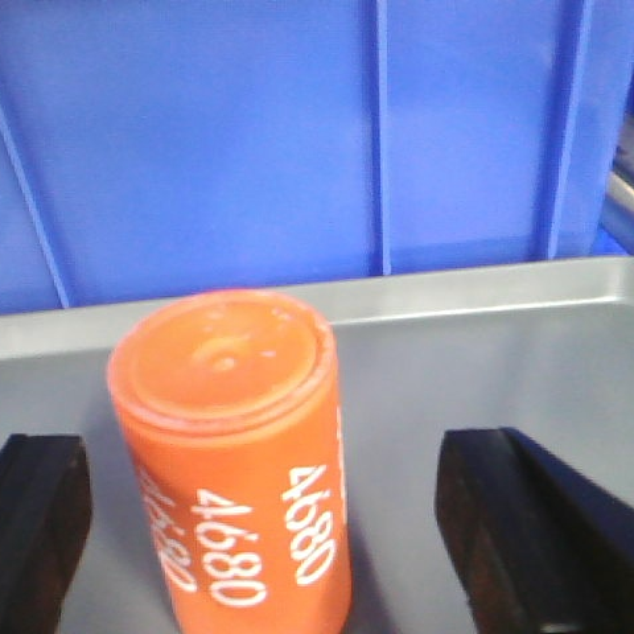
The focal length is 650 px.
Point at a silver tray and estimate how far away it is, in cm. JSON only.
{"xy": [494, 342], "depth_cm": 25.4}
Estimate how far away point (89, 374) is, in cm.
26.7
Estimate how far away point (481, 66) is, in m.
0.238
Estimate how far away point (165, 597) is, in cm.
18.0
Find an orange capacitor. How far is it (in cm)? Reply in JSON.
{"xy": [230, 451], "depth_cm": 11.3}
